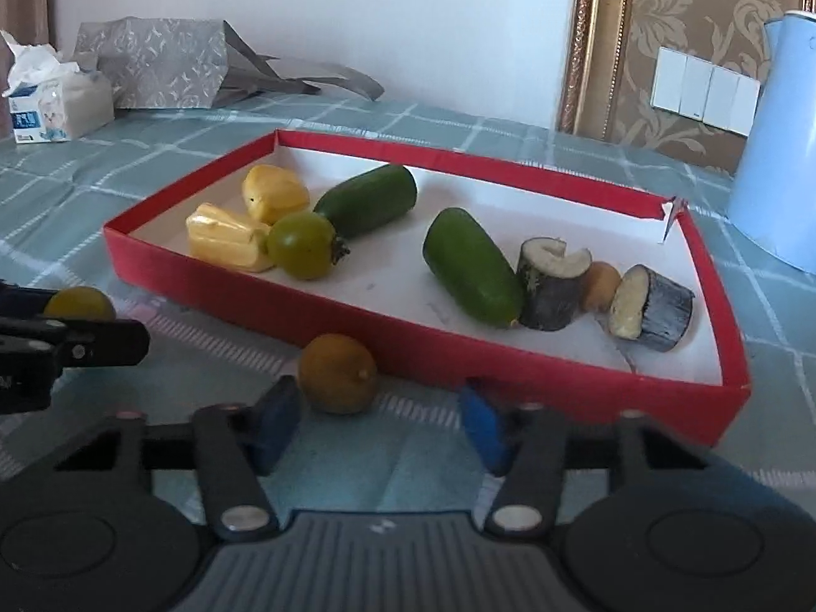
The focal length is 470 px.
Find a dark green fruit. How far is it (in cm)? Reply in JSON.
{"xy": [303, 244], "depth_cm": 22.5}
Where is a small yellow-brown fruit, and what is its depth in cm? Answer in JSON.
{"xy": [338, 371], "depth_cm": 16.3}
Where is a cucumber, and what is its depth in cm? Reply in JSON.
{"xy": [462, 256], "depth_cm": 21.9}
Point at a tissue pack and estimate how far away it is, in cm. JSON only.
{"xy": [58, 109], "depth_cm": 44.2}
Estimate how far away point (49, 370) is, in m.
0.10
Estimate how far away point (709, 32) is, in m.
0.47
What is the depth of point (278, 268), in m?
0.25
